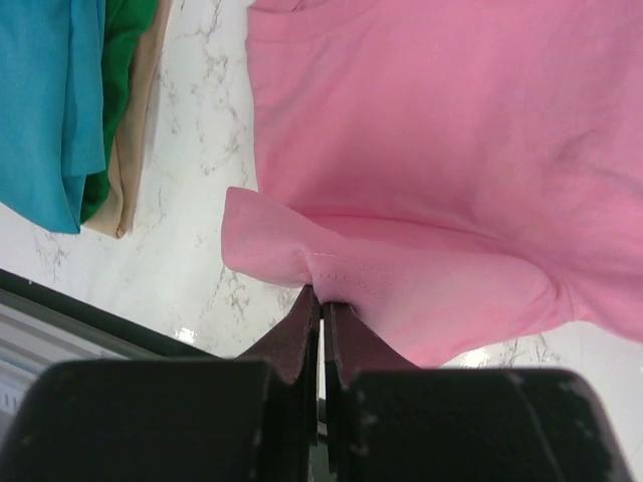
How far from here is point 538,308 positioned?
241 millimetres

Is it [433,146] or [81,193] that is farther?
[81,193]

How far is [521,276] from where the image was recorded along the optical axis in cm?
23.5

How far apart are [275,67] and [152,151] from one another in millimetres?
118

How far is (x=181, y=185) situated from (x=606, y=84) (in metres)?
0.284

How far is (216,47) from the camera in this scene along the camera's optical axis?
269mm

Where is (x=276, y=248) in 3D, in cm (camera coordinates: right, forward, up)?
(-2.0, 15.3, -0.2)

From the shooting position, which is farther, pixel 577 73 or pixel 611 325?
pixel 611 325

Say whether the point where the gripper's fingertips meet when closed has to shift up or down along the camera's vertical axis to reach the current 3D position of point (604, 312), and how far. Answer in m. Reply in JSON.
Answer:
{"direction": "down", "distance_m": 0.024}

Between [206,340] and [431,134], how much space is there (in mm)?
242

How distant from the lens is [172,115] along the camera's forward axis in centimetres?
29.0

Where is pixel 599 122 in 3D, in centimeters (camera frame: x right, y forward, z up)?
(15.4, 22.1, 6.8)

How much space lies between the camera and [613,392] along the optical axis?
0.256 meters

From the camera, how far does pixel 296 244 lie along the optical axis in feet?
0.485

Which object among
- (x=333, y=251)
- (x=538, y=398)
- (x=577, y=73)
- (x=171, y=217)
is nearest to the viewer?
(x=538, y=398)

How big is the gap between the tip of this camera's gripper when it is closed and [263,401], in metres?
0.113

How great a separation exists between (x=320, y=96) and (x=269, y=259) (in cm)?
14.5

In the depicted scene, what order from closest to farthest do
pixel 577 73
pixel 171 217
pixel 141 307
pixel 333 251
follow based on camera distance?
pixel 333 251 < pixel 577 73 < pixel 171 217 < pixel 141 307

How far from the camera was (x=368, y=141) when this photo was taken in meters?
0.257

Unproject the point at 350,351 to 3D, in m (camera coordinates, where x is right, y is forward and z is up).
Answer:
(0.005, 0.083, -0.023)

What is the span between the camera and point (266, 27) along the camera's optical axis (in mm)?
254

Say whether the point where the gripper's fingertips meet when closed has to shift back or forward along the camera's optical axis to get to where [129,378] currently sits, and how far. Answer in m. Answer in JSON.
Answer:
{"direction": "back", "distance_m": 0.116}

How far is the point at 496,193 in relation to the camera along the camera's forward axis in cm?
24.5

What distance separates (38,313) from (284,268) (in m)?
0.351

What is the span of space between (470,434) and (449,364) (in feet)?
0.878

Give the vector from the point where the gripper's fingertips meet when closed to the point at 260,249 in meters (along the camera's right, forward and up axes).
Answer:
(-0.025, 0.008, 0.016)
